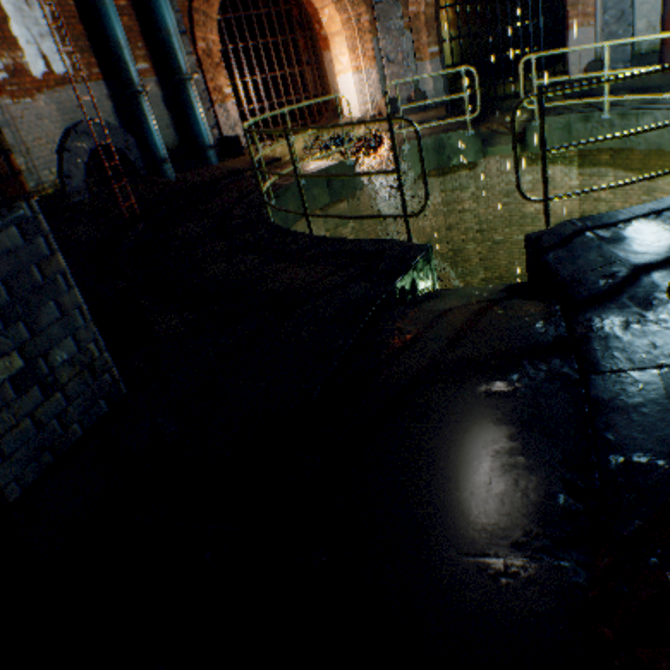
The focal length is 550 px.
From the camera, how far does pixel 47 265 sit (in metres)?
2.77

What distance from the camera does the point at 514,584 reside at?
2148 mm

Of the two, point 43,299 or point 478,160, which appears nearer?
point 43,299

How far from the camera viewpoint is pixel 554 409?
10.0 feet

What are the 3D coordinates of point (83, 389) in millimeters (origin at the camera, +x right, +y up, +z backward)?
(-1228, -275, -2909)

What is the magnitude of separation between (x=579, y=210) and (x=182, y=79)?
8.93m

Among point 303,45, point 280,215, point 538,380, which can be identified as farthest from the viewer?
point 303,45

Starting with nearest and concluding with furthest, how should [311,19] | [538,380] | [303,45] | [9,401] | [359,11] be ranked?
[9,401] → [538,380] → [359,11] → [311,19] → [303,45]

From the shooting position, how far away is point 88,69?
10.6 m

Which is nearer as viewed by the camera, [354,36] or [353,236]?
[353,236]

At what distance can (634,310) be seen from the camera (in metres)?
3.50

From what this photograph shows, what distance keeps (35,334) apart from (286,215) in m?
7.52

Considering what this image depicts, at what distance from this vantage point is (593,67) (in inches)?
495

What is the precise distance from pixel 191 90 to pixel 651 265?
34.7 ft

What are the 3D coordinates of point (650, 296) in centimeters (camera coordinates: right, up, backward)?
(219, 26, -357)

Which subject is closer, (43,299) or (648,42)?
(43,299)

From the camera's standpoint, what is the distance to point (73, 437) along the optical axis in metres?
2.83

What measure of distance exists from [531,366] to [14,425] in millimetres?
2833

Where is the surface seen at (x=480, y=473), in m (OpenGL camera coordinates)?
(0.76, -0.71, -2.75)

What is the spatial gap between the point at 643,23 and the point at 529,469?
1368 cm

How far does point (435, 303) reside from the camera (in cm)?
493

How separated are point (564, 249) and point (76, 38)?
9.79 metres

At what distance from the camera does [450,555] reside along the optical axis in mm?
2355
